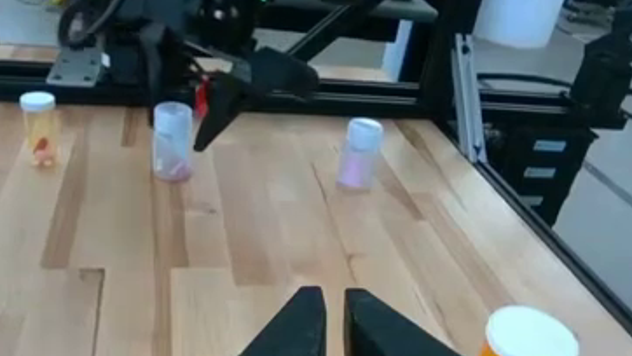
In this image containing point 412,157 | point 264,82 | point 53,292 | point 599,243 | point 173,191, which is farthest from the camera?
point 599,243

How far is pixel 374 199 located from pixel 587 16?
4.859m

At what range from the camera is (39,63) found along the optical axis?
62.6 cm

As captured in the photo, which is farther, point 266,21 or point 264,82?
point 266,21

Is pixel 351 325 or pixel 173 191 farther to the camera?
pixel 173 191

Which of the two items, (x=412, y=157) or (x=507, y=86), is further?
(x=507, y=86)

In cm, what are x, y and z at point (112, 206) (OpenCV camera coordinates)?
(-16.4, 2.3, 44.5)

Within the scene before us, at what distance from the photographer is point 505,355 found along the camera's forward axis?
278 millimetres

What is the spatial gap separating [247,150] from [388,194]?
0.480 feet

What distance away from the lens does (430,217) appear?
50.7 cm

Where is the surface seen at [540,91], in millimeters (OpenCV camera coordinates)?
(322, -123, 841)

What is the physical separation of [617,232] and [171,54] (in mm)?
2122

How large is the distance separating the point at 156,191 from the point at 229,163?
87 mm

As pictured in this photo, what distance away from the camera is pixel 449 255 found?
459 mm

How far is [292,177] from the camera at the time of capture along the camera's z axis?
0.533 m

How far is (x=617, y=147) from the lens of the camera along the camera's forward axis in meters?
2.992

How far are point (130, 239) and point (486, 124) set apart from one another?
19.65 inches

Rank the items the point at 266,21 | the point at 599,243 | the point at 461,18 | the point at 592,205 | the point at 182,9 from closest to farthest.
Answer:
1. the point at 182,9
2. the point at 461,18
3. the point at 266,21
4. the point at 599,243
5. the point at 592,205

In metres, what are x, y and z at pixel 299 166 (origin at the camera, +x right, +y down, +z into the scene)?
(-0.017, -0.010, 0.553)

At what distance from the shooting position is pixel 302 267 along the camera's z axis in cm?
41.6

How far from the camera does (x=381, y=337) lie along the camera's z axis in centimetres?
8.1

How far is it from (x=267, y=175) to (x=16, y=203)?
215 mm

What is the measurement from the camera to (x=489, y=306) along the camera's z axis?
0.409 m
